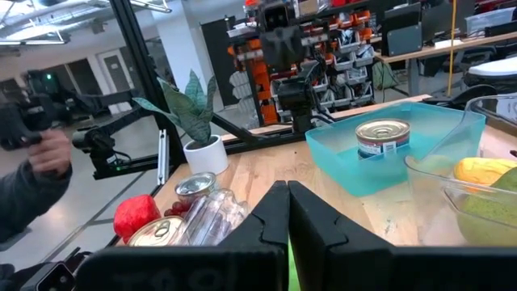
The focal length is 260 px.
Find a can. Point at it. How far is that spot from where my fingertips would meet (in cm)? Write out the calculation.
Where the fingertips would meet: at (284, 189), depth ~ 10.9 cm
Can: at (384, 138), depth ~ 41.0 cm
Ahead = object depth - fingertip depth = 41.0 - 10.9 = 30.1 cm
Right of the fingertips ~ 18.7 cm
Down from the fingertips ~ -2.9 cm
Distance = sqrt(ahead**2 + right**2 + down**2) = sqrt(30.1**2 + 18.7**2 + (-2.9)**2) = 35.6 cm
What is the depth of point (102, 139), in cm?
75.7
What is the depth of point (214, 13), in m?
3.941
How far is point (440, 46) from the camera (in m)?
1.875
